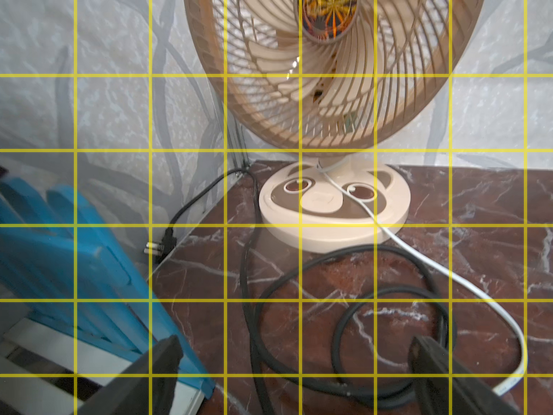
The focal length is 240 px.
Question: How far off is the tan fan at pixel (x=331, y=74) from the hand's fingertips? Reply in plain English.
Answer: Approximately 0.205 m.

